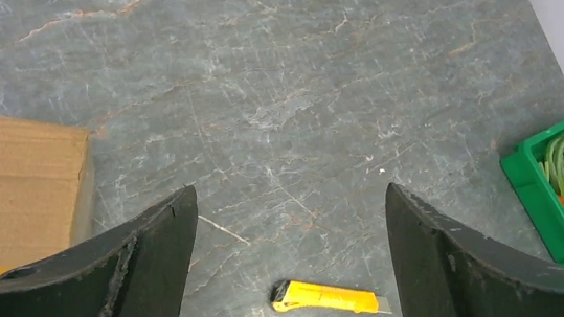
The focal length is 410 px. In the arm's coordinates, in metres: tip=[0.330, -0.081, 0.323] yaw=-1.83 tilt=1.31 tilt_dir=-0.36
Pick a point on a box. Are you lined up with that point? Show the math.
Box: pixel (23, 172)
Going straight down, the gripper lands at: (183, 282)
Error right in the picture: about -0.125 m
Error up in the picture: about 0.049 m
Picture right, in the arm's axes = (cos(yaw), sin(yaw)) = (cos(-1.83), sin(-1.83)) = (-0.256, -0.967)
Picture up, in the arm's axes = (-sin(yaw), cos(yaw)) = (0.967, -0.256)
Move = error right * picture right + error up * picture up = -0.125 * (-0.256, -0.967) + 0.049 * (0.967, -0.256) = (0.079, 0.108) m
Target = tip + move = (0.330, -0.081) + (0.079, 0.108) = (0.409, 0.027) m
Distance to move = sqrt(0.079^2 + 0.108^2) = 0.134 m
Lined up (within 0.02 m)? 0.134 >= 0.02, so no
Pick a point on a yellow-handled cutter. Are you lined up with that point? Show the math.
Yellow-handled cutter: pixel (291, 294)
Going straight down, the gripper lands at: (183, 282)
Error right in the picture: about 0.113 m
Error up in the picture: about -0.010 m
Picture right, in the arm's axes = (cos(yaw), sin(yaw)) = (cos(-1.83), sin(-1.83)) = (-0.256, -0.967)
Picture up, in the arm's axes = (-sin(yaw), cos(yaw)) = (0.967, -0.256)
Move = error right * picture right + error up * picture up = 0.113 * (-0.256, -0.967) + (-0.010) * (0.967, -0.256) = (-0.039, -0.107) m
Target = tip + move = (0.330, -0.081) + (-0.039, -0.107) = (0.291, -0.188) m
Distance to move = sqrt((-0.039)^2 + (-0.107)^2) = 0.114 m
Lined up (within 0.02 m)? 0.114 >= 0.02, so no
